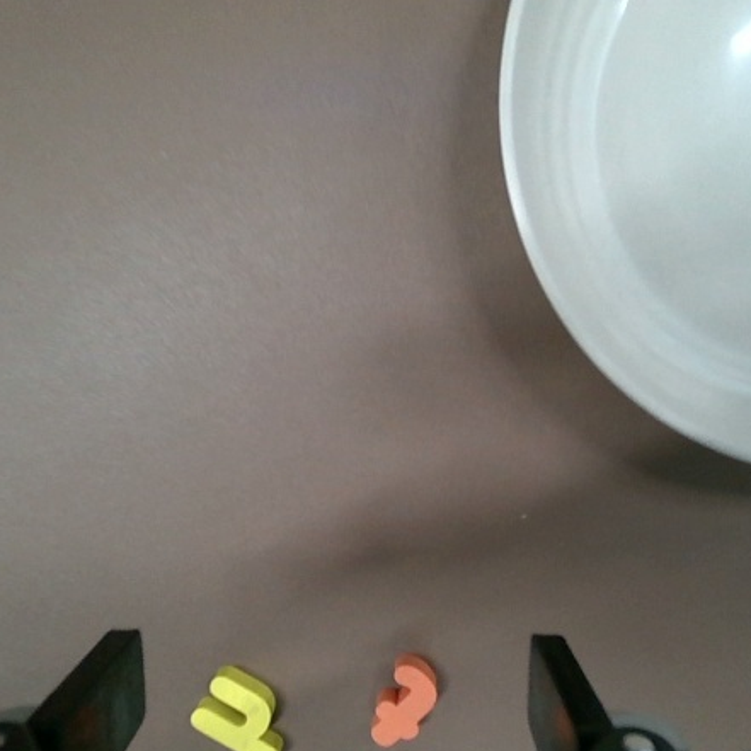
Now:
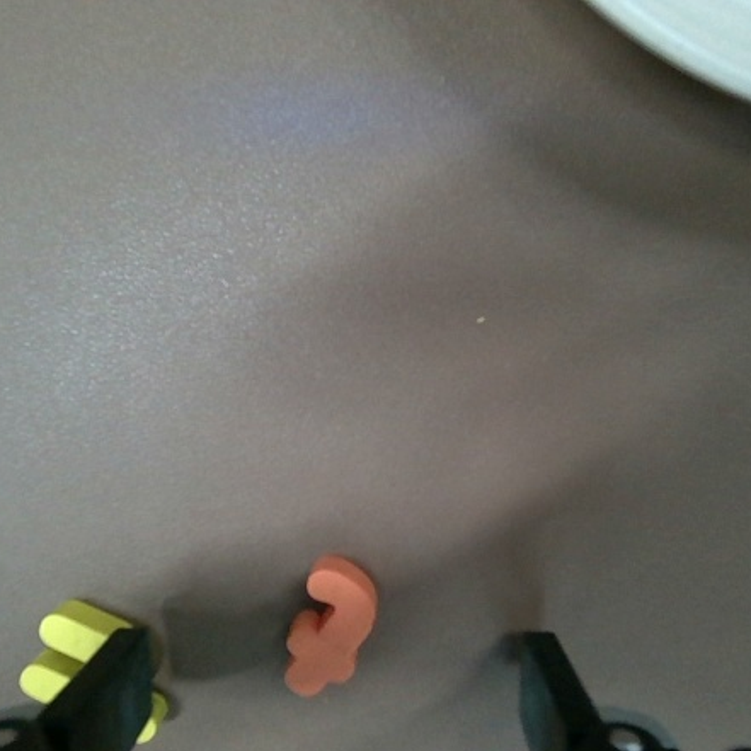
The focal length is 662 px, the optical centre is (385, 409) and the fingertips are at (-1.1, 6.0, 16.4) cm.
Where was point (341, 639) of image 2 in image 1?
[412, 710]
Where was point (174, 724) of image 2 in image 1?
out of view
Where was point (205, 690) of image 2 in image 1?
[312, 734]
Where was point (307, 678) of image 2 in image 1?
[386, 734]
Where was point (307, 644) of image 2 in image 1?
[389, 712]
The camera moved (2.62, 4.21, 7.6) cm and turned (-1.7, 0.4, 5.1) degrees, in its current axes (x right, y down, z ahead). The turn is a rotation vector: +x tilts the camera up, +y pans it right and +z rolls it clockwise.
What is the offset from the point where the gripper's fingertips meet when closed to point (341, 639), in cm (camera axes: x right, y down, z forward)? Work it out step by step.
Match in image 1: (412, 710)
Lens distortion: small
Corrected for the turn = (412, 710) rotated by (1.7, -0.4, -5.1) degrees = (432, 683)
Parallax in x = 432 - 341 = 91 px
Pixels from centre = 432 - 385 = 47 px
Depth = (focal length × move right - pixels from centre × move ahead) / parallax = (662 × 2.62 - 47 × 7.6) / 91 = (1734.44 - 357.2) / 91 = 1377.24 / 91 = 15.1 cm
Right of the camera = (x - centre x) × depth / focal length = (341 - 385) × 15.1 / 662 = -1.0 cm
Down from the camera = (y - centre y) × depth / focal length = (639 - 409) × 15.1 / 662 = 5.2 cm
From the fingertips = (right, down, depth) - fingertips = (-1.0, 5.2, 15.1) - (-1.1, 6.0, 16.4) = (0.1, -0.8, -1.3) cm
Would the fingertips close on that exact spot? yes
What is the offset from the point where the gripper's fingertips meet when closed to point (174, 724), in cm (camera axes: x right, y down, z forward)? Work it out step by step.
Match in image 1: out of view, so can't triangulate
Estimated depth ≈ 16.0 cm
Right of the camera = (x - centre x) × depth / focal length = (174 - 385) × 16.0 / 662 = -5.1 cm
Down from the camera = (y - centre y) × depth / focal length = (724 - 409) × 16.0 / 662 = 7.6 cm
From the fingertips = (right, down, depth) - fingertips = (-5.1, 7.6, 16.0) - (-1.1, 6.0, 16.4) = (-4.0, 1.6, -0.4) cm
Would the fingertips close on that exact spot? maybe
